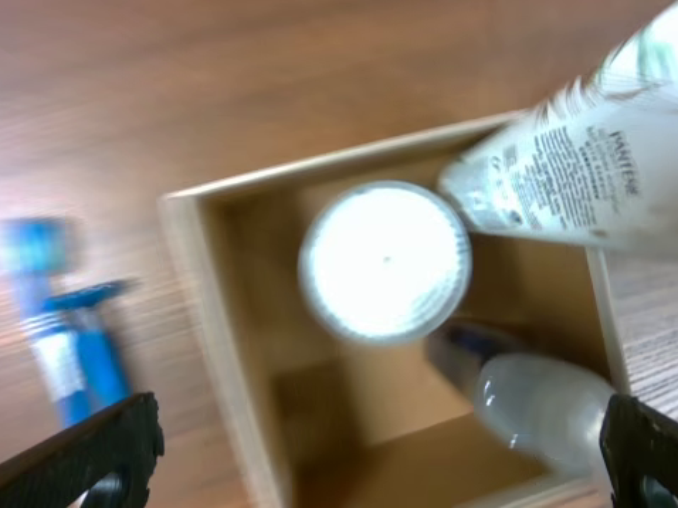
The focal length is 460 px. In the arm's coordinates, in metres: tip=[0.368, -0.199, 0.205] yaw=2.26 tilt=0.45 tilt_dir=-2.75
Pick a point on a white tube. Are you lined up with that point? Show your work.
White tube: at (646, 166)
Going straight down, the gripper lands at: (344, 317)
Offset right in the picture ≈ 0.077 m
Offset up in the picture ≈ 0.057 m
Picture right, in the arm's axes = (cos(yaw), sin(yaw)) = (cos(2.26), sin(2.26)) = (-0.636, 0.772)
Picture up, in the arm's axes = (-sin(yaw), cos(yaw)) = (-0.772, -0.636)
Move = offset right × picture right + offset up × picture up = 0.077 × (-0.636, 0.772) + 0.057 × (-0.772, -0.636) = (-0.093, 0.023) m
New position = tip + move = (0.368, -0.199) + (-0.093, 0.023) = (0.275, -0.176) m
Length of the move = √((-0.093)² + 0.023²) = 0.096 m
Lined up (within 0.02 m)? 0.096 ≥ 0.02, so no
